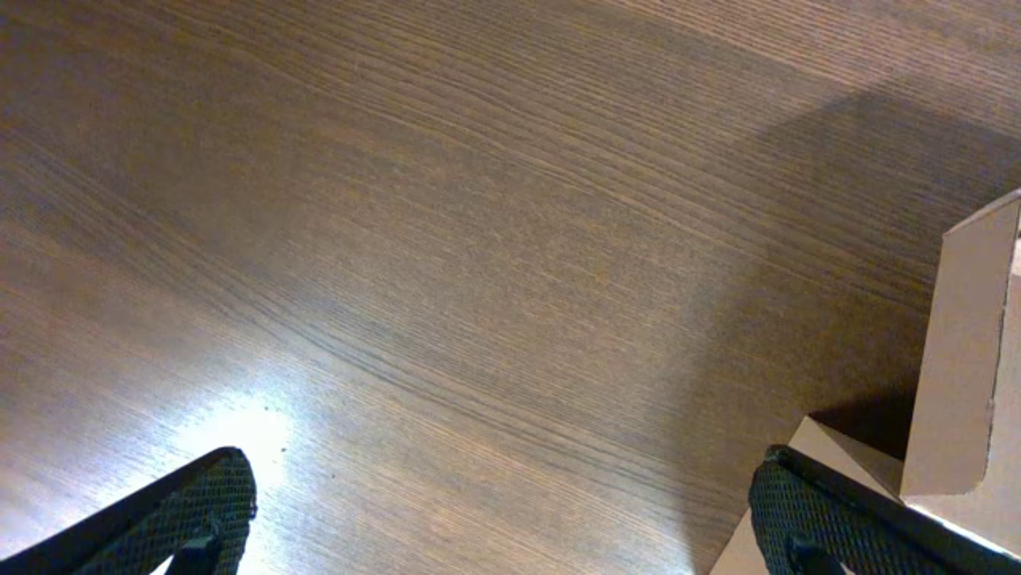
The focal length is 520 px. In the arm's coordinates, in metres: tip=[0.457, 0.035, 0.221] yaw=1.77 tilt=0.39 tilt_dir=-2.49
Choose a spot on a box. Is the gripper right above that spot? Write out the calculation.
Box: at (962, 463)
Where the gripper would land: (575, 303)
Offset right in the image ~ 0.148 m
Offset up in the image ~ -0.038 m
Image right, in the arm's axes = (cos(yaw), sin(yaw)) = (cos(1.77), sin(1.77)) = (-0.198, 0.980)
Image up, in the arm's axes = (-sin(yaw), cos(yaw)) = (-0.980, -0.198)
Move = offset right * image right + offset up * image up = 0.148 * (-0.198, 0.980) + (-0.038) * (-0.980, -0.198) = (0.008, 0.153) m
Goal = tip + move = (0.457, 0.035) + (0.008, 0.153) = (0.465, 0.188) m
Length of the move = sqrt(0.008**2 + 0.153**2) = 0.153 m
Lined up (within 0.02 m)? 0.153 >= 0.02, so no
